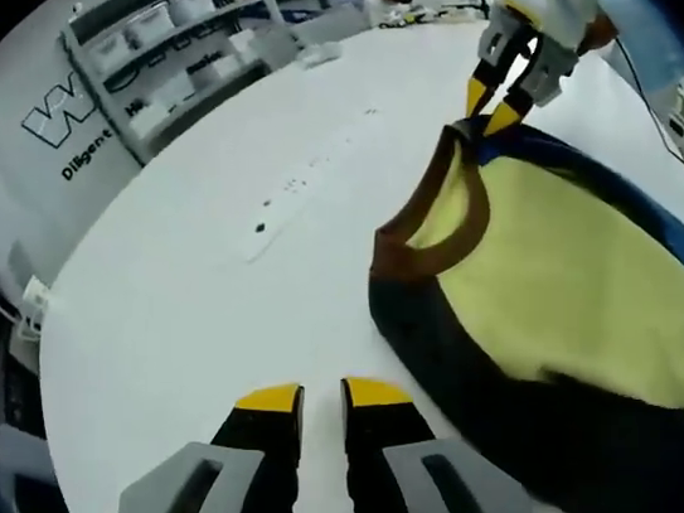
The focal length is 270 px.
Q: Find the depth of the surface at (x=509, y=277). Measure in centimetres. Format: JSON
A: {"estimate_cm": 14.6}
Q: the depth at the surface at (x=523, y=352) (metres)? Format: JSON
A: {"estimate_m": 0.104}
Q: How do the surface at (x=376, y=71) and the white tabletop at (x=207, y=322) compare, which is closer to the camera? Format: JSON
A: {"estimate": "white tabletop at (x=207, y=322)"}
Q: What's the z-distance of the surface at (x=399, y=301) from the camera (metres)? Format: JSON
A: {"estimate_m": 0.142}
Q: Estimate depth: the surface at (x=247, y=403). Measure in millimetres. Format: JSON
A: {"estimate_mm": 82}
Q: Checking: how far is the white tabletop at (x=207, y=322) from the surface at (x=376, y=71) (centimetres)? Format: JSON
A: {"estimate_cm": 54.4}
